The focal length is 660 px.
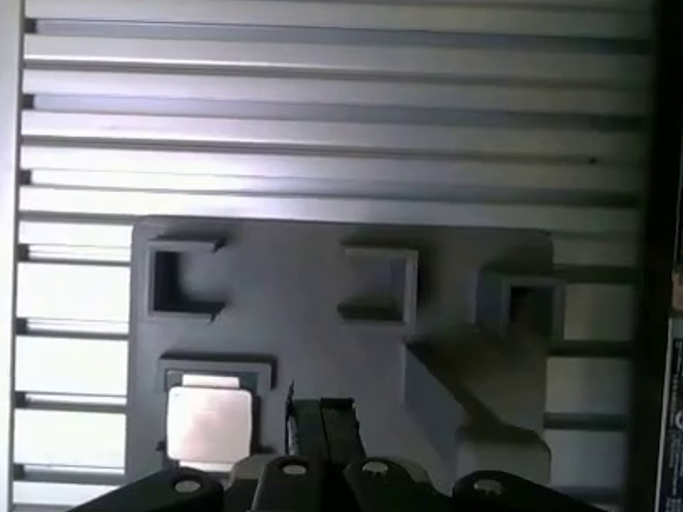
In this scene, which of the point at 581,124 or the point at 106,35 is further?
the point at 581,124

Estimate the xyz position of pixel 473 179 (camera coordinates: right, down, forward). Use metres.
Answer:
(0.068, -0.040, 0.351)

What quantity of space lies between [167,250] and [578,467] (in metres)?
0.245

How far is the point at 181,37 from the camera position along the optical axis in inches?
13.07

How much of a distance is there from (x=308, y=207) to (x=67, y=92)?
0.140 meters

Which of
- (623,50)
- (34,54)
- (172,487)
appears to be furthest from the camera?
(623,50)

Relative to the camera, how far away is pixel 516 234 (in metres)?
0.352

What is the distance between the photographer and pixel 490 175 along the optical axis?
35.2 centimetres

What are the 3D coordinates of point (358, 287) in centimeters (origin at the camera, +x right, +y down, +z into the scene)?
(0.8, 1.6, 34.4)

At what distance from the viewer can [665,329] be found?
1.138ft

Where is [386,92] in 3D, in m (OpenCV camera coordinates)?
(0.023, -0.085, 0.343)

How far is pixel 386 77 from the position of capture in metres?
0.343

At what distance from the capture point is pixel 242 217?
0.339 meters

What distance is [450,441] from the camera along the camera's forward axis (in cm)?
23.4

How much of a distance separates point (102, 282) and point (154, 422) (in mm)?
78

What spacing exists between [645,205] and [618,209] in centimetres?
1.3

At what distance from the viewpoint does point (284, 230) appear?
339mm

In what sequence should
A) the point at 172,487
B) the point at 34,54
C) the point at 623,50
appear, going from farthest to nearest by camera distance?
the point at 623,50 > the point at 34,54 > the point at 172,487

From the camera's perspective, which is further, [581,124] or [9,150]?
[581,124]

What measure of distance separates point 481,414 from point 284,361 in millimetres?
132

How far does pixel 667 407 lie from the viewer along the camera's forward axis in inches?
13.76

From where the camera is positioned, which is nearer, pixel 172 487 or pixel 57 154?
pixel 172 487

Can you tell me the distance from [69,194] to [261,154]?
10.3 cm
